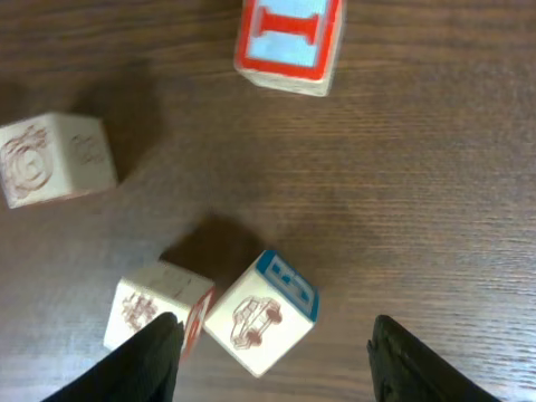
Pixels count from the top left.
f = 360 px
The straight-line distance between the gripper tips and the snail-printed cube at x=49, y=149 is 4.2 inches.
